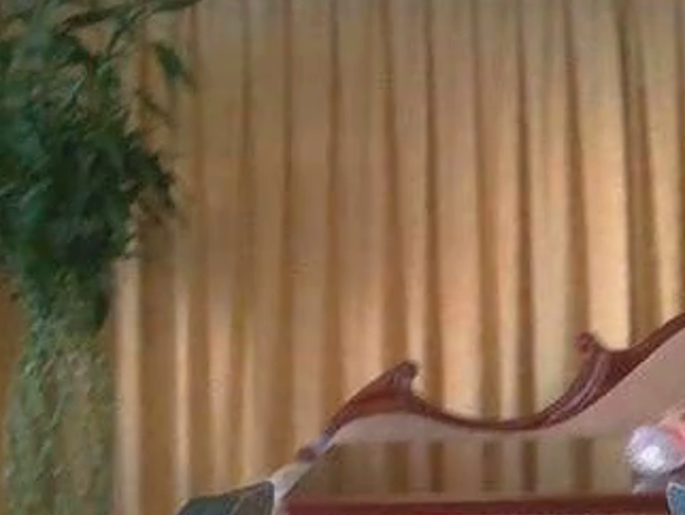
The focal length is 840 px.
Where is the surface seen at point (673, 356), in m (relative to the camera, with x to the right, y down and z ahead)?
(1.016, 0.303, 2.473)

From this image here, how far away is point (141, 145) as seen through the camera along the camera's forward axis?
8.707 feet

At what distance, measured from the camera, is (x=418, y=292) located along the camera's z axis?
3.12 m

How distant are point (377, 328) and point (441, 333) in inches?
9.39

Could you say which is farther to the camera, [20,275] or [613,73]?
[613,73]

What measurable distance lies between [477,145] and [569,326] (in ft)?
2.49

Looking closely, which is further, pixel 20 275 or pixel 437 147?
pixel 437 147

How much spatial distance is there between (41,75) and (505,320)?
174.5cm

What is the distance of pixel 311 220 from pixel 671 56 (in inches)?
59.37

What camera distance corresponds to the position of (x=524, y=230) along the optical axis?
3101 millimetres

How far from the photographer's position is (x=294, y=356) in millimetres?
3150

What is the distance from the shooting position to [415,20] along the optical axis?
3.21 metres

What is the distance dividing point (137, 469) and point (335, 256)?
42.53 inches

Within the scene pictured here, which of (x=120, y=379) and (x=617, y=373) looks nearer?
(x=617, y=373)

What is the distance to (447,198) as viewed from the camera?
10.303 ft

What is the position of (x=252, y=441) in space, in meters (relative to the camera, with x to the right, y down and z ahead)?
(-0.331, 0.688, 3.140)

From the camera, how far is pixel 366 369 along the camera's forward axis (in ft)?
10.19

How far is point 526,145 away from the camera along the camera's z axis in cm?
312.9

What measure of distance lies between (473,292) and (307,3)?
1.26 meters

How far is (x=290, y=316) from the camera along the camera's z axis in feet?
10.38

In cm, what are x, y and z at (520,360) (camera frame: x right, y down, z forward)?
(66.4, 38.5, 306.1)
